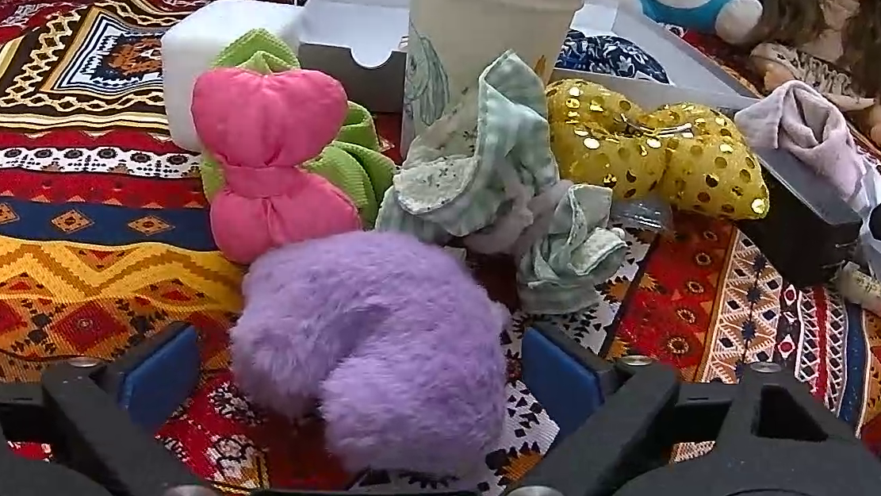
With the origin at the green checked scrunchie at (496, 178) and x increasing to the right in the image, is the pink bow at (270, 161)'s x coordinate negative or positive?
negative
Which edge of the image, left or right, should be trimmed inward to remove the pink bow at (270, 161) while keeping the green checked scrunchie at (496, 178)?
left
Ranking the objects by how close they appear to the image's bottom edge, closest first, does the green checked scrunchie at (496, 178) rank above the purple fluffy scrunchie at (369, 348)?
no
